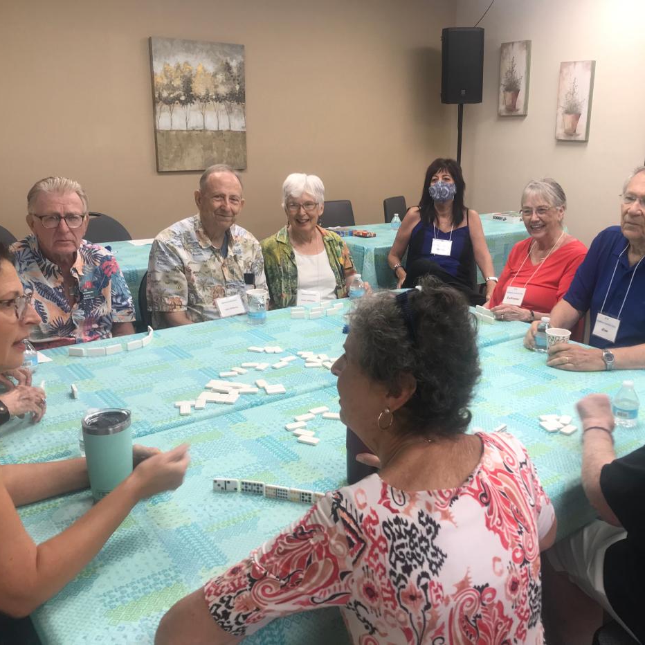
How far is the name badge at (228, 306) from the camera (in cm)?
283.6
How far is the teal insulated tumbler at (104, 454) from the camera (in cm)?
131.9
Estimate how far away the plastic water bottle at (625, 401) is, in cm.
185.2
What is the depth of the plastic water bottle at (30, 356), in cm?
212.9
